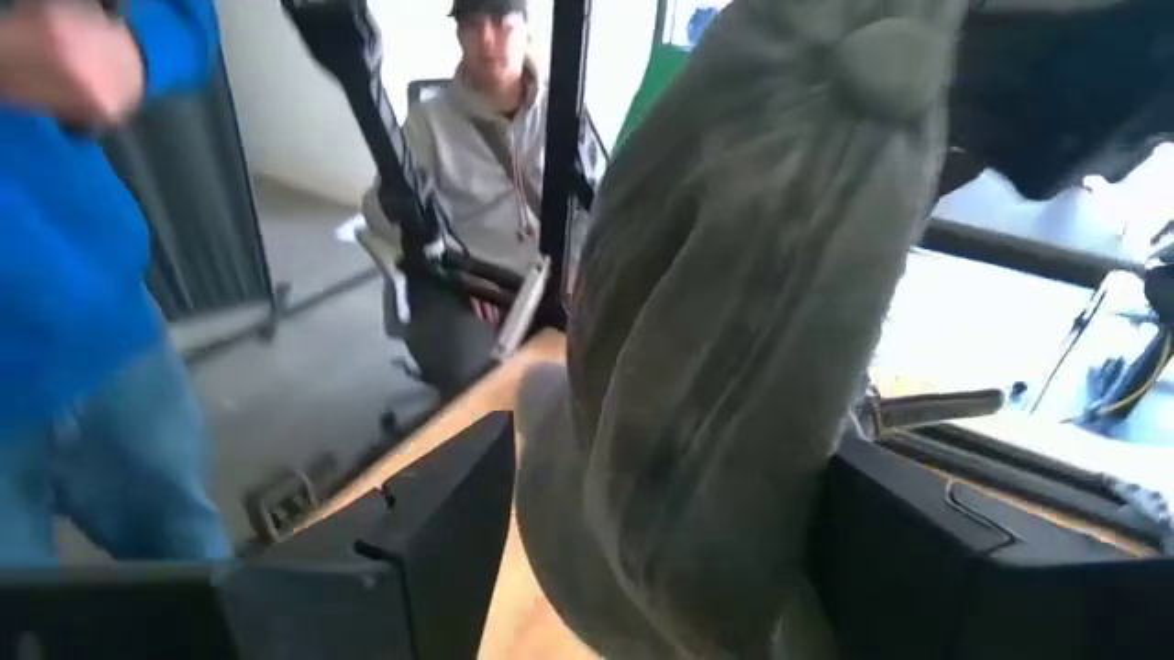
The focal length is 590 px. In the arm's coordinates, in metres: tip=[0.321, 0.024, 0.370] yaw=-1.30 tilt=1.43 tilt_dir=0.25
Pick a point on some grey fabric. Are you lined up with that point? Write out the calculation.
Grey fabric: at (767, 189)
Where the gripper would land if lowered straight down: (650, 430)
Error right in the picture ≈ 0.009 m
Error up in the picture ≈ -0.005 m (as if seen from straight overhead; perspective puts the point's pixel above the landing spot)
Picture right, in the arm's axes = (cos(yaw), sin(yaw)) = (cos(-1.30), sin(-1.30)) = (0.267, -0.964)
Picture up, in the arm's axes = (-sin(yaw), cos(yaw)) = (0.964, 0.267)
Move = error right × picture right + error up × picture up = 0.009 × (0.267, -0.964) + (-0.005) × (0.964, 0.267) = (-0.002, -0.010) m
Target = tip + move = (0.321, 0.024) + (-0.002, -0.010) = (0.319, 0.014) m
Length of the move = √((-0.002)² + (-0.010)²) = 0.010 m
Lined up (within 0.02 m)? 0.010 < 0.02, so yes
